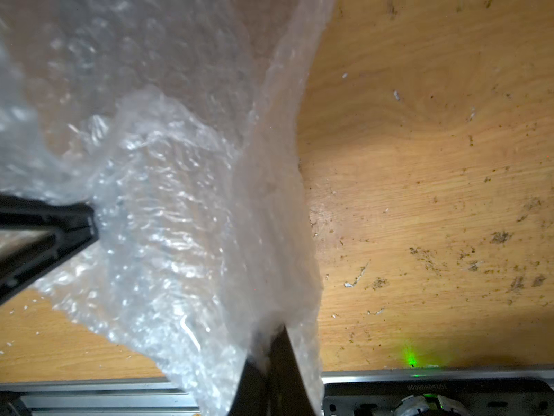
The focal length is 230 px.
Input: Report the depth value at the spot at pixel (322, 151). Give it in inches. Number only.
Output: 6.7
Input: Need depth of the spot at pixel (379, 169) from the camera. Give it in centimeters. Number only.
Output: 17.1
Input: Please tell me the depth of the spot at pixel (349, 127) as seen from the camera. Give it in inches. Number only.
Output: 6.4
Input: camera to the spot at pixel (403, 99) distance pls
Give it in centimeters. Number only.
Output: 15.6
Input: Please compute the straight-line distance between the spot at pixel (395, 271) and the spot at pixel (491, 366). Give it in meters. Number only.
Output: 0.129
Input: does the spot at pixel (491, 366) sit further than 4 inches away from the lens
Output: Yes.
